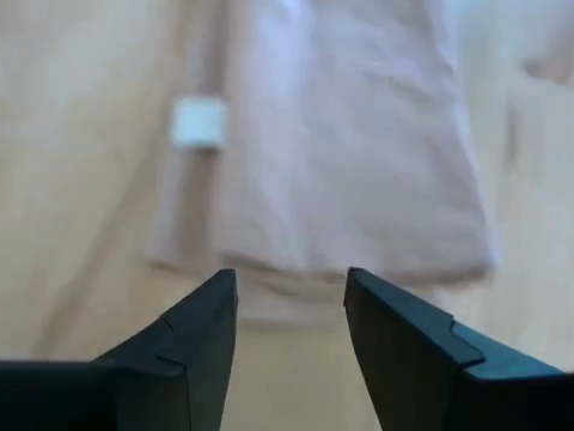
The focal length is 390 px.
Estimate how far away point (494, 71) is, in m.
0.21
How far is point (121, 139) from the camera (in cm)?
17.9
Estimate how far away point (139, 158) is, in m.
0.18
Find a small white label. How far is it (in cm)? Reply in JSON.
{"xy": [200, 123], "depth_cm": 18.5}
